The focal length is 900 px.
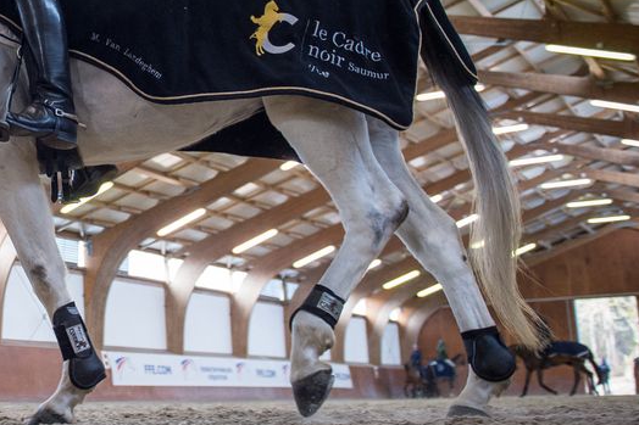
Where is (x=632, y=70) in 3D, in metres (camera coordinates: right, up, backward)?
(7.86, 3.58, -22.48)

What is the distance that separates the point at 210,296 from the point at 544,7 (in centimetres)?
1543

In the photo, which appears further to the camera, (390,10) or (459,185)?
(459,185)

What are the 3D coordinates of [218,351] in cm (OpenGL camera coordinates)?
(-330, -456, -2958)

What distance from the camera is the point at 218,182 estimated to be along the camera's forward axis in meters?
23.9

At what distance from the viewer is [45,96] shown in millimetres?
3513

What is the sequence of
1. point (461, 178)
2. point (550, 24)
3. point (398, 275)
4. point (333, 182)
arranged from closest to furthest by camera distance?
1. point (333, 182)
2. point (550, 24)
3. point (461, 178)
4. point (398, 275)

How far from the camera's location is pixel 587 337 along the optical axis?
6176 cm

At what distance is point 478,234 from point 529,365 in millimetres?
24790

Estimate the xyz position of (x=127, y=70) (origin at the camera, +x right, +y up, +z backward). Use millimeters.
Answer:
(-769, 571, -3597)

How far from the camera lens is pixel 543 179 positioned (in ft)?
107

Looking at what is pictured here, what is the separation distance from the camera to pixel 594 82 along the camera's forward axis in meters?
21.4

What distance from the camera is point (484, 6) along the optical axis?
2075 cm

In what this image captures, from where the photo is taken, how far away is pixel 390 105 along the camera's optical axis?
3.67 meters

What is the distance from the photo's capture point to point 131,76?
11.8ft

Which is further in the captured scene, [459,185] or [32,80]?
[459,185]

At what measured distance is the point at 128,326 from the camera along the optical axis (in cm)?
2585

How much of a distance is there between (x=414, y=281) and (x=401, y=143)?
14347mm

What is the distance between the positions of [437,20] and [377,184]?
36.8 inches

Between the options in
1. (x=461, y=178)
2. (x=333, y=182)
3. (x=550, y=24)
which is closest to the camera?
(x=333, y=182)

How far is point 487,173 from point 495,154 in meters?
0.11

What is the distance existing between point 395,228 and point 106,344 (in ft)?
73.2

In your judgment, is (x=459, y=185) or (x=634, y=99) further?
(x=459, y=185)
